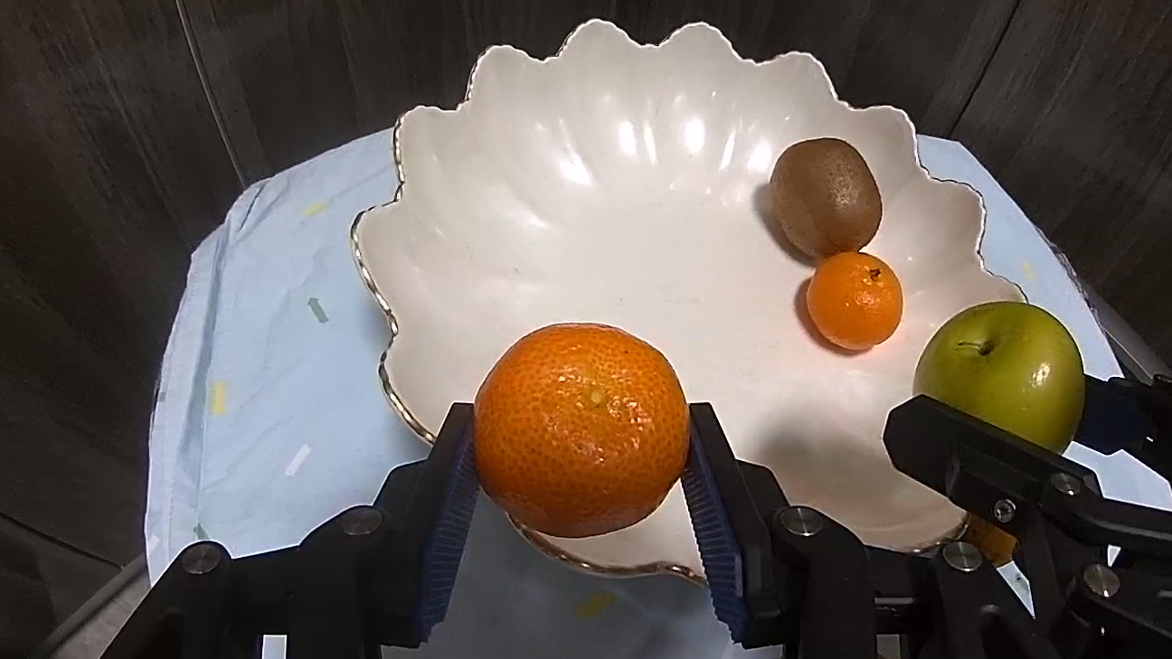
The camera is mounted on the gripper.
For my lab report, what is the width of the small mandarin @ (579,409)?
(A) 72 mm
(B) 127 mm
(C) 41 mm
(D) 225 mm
C
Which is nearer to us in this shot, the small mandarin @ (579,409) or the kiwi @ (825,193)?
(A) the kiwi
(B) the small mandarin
B
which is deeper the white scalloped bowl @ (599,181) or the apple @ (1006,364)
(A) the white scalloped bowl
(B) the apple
A
